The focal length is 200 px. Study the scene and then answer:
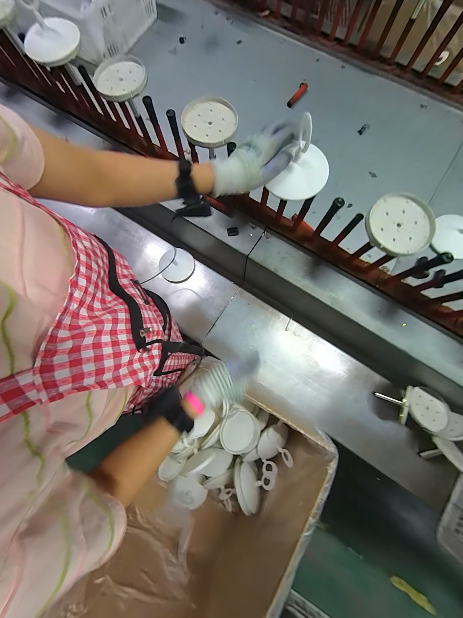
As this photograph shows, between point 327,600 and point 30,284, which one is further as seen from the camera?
point 327,600

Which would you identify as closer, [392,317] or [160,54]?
[392,317]

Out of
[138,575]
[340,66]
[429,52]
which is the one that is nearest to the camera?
[138,575]

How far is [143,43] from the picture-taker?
716mm

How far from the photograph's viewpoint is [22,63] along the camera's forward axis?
0.560 metres

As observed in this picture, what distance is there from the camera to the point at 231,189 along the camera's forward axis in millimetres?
371

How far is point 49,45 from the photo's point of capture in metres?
0.429

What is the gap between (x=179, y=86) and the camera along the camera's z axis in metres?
0.708

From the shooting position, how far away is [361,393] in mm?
638

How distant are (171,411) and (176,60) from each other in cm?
107.6

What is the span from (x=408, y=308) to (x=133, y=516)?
1.093 metres

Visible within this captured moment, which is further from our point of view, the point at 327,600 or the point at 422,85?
the point at 327,600

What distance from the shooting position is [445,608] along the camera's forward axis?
0.966m

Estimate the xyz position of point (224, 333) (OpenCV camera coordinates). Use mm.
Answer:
(-25, 84, 697)

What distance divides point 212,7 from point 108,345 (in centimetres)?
113.2

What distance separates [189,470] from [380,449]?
560mm

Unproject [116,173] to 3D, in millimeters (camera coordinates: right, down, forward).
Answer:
(-175, -205, 310)

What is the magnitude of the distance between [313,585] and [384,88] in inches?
86.25

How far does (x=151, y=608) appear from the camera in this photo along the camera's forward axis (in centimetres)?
54.0

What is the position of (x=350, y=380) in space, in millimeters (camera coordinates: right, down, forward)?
(378, 227, 649)

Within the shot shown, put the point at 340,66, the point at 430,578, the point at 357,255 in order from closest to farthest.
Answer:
the point at 357,255, the point at 340,66, the point at 430,578

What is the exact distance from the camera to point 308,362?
2.189 feet

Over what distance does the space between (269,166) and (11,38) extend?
0.783 metres
